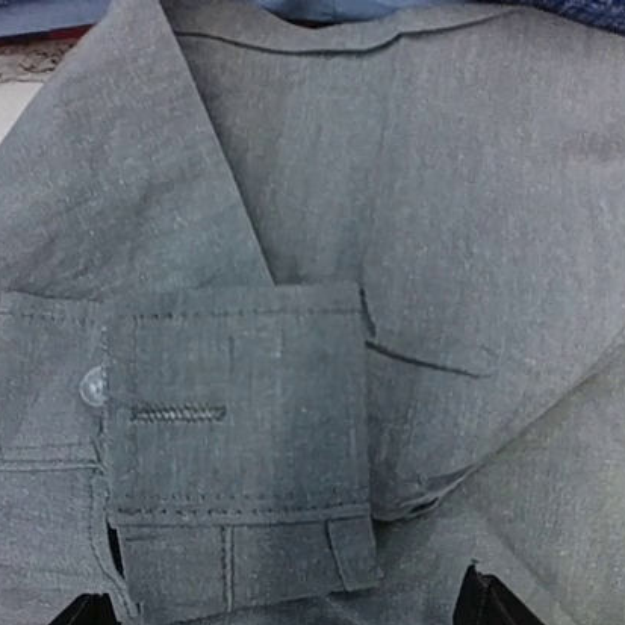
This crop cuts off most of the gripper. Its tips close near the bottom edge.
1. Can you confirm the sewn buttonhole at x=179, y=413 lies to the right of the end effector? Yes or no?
No.
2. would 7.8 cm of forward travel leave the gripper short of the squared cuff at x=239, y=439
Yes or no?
No.
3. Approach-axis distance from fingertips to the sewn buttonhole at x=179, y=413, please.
3.7 cm.
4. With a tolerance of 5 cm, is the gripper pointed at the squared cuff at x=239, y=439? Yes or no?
Yes.
